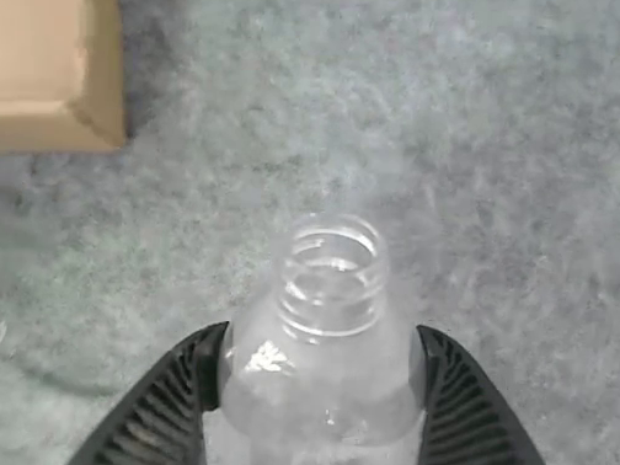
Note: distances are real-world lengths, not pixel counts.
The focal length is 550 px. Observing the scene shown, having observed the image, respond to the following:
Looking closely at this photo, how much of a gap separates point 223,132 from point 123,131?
0.040 meters

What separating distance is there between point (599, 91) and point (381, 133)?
9.4cm

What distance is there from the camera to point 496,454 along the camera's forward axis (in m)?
0.088

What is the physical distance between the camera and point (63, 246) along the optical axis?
0.235 meters

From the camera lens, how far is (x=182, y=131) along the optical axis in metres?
0.237

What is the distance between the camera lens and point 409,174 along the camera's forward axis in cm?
23.2

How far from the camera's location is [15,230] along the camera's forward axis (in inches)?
9.30

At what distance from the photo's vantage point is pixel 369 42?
0.777ft

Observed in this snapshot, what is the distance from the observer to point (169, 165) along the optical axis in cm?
23.6

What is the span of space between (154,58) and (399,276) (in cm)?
13.7

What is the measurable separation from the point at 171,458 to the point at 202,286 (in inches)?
5.60

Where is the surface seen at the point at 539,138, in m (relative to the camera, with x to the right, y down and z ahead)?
(0.097, -0.040, 0.231)

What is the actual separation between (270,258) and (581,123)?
0.143 metres

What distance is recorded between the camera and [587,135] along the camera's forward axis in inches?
9.08

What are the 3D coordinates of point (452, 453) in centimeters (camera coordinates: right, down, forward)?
(2.4, 3.7, 9.0)

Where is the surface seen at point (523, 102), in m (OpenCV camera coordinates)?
(0.090, -0.055, 0.233)

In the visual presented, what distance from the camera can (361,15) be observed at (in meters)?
0.238

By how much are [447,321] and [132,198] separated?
140 millimetres
